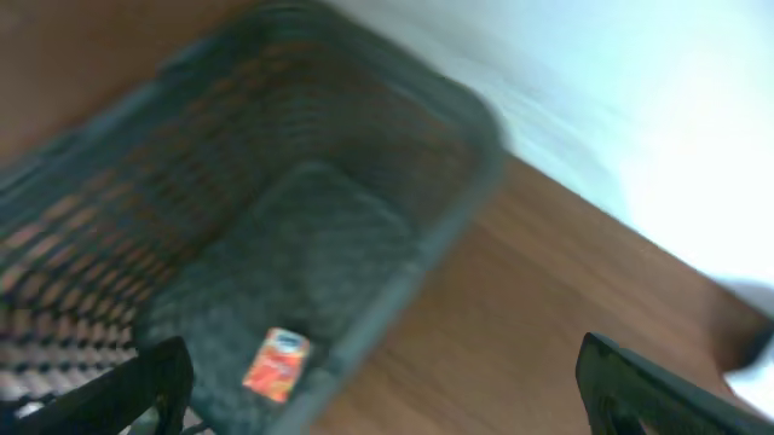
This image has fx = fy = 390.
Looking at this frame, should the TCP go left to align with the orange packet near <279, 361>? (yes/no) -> yes
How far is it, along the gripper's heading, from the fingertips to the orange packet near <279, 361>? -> It's 27.0 cm.
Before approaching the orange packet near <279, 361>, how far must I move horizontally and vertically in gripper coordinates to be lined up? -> Move 12.7 cm to the left and 28.4 cm down.
